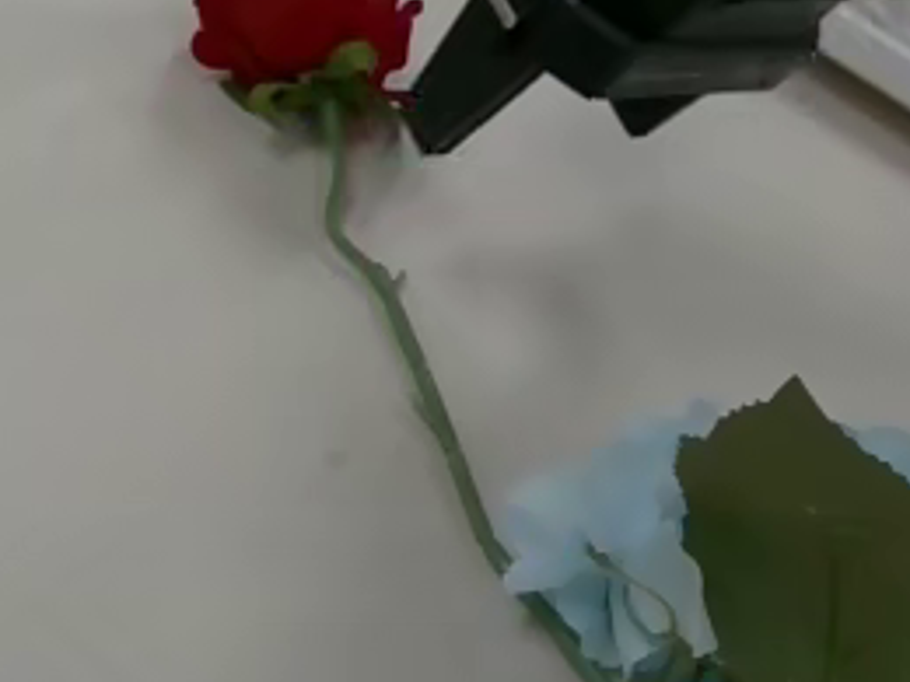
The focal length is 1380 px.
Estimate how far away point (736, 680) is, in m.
0.34
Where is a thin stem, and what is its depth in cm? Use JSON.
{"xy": [379, 285], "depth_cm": 46.7}
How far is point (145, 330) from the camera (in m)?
0.42
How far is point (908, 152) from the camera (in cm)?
69.2
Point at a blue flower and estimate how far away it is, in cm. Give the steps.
Pixel: (607, 547)
Edge pixels: (606, 665), (609, 442)
Size in the image = sqrt((609 - 606)^2 + (665 - 442)^2) = 223 px
True size: about 6.4 cm
Depth = focal length * true size / size in the image = 1380 * 6.4 / 223 = 39.6 cm
